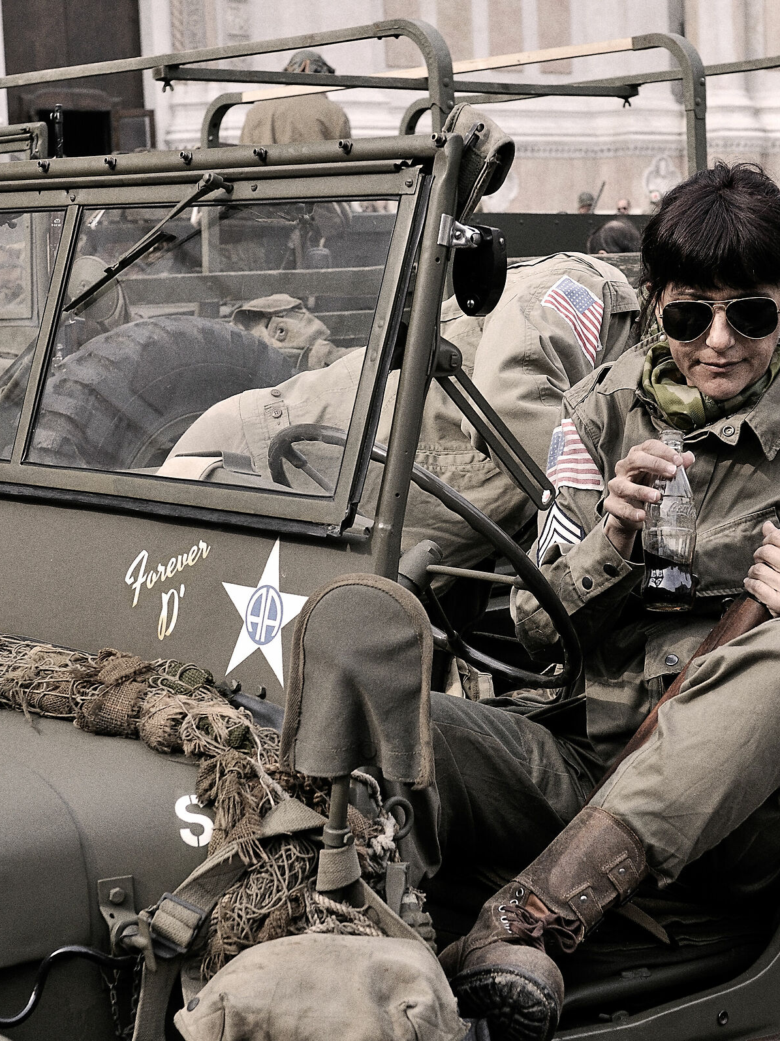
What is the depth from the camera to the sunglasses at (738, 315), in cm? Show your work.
Opposite edges: (661, 322), (778, 317)
True span across the line of sight ≈ 14.0 cm
Span in pixels = √((778 − 661)² + (322 − 317)²) = 117 px
Focal length ≈ 2350 px
Distance from the camera = focal length × true span ÷ span in pixels = 2350 × 14.0 ÷ 117 = 281.2 cm
